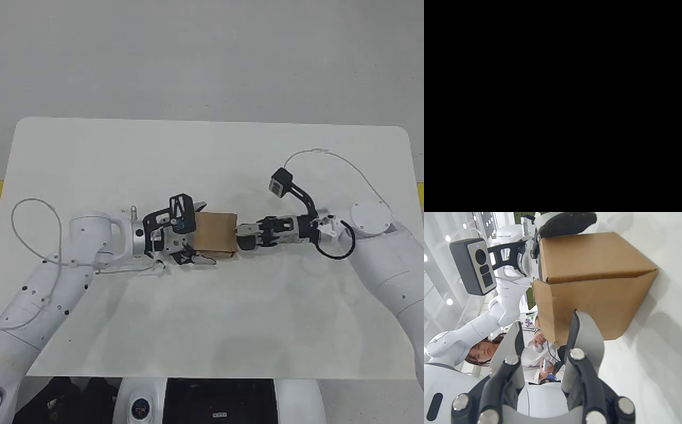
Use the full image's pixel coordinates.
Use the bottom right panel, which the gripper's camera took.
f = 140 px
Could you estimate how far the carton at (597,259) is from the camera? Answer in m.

0.111

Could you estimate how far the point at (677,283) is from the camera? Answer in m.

0.089

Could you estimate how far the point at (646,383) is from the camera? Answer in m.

0.130

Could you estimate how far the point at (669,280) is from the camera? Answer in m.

0.095

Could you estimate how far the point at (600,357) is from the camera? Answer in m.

0.088

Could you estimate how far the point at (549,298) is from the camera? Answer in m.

0.109

